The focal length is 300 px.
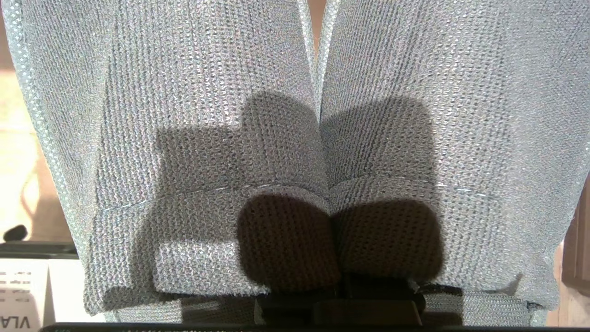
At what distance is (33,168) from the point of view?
1.922ft

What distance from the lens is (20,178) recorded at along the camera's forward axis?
0.584m

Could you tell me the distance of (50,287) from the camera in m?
0.332

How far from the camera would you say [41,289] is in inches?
13.03

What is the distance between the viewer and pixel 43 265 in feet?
1.089

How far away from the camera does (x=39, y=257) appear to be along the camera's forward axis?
336 mm

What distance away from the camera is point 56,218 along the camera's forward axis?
0.580 m

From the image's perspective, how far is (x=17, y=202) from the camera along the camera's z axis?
580mm

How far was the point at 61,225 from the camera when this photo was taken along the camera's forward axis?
579mm
